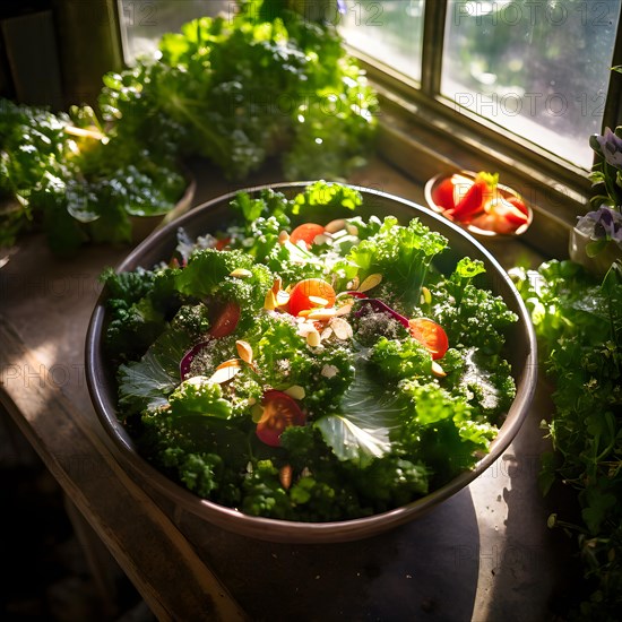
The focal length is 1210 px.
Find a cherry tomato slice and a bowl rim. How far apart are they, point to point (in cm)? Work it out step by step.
Cherry tomato slice: pixel (277, 416), depth ≈ 79.0 cm
Bowl rim: pixel (299, 527), depth ≈ 73.7 cm
Gap in the image plane ≈ 6.4 cm
Depth gap = 79.0 - 73.7 = 5.3 cm
Distance = √(gap in the image plane² + depth gap²) = √(6.4² + 5.3²) = 8.3 cm
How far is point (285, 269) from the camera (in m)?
0.883
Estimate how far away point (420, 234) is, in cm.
87.2
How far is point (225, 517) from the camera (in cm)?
74.9
